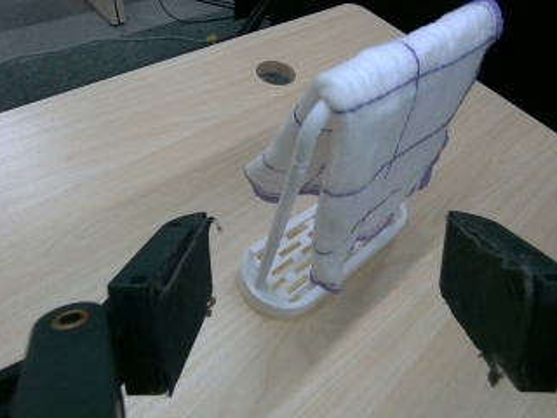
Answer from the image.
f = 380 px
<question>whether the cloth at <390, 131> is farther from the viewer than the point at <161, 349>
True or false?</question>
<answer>True</answer>
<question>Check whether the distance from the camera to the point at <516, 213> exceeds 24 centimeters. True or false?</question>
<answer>True</answer>
